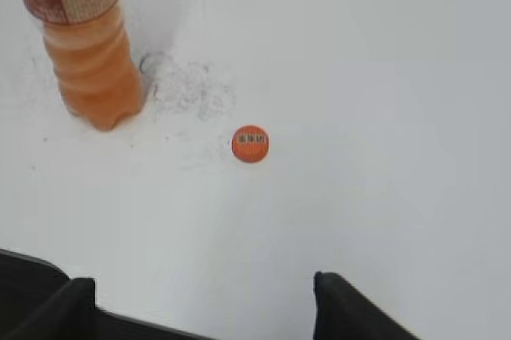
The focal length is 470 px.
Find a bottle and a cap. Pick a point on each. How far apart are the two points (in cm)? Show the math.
Bottle: at (96, 74), depth ≈ 32.4 cm
Cap: at (251, 144), depth ≈ 36.4 cm
Difference in the image plane ≈ 11.7 cm
Depth difference = 36.4 - 32.4 = 4.0 cm
Total distance = sqrt(difference in the image plane^2 + depth difference^2) = sqrt(11.7^2 + 4.0^2) = 12.4 cm
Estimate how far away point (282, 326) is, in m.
0.320
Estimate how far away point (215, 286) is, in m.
0.331
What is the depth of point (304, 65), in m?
0.413
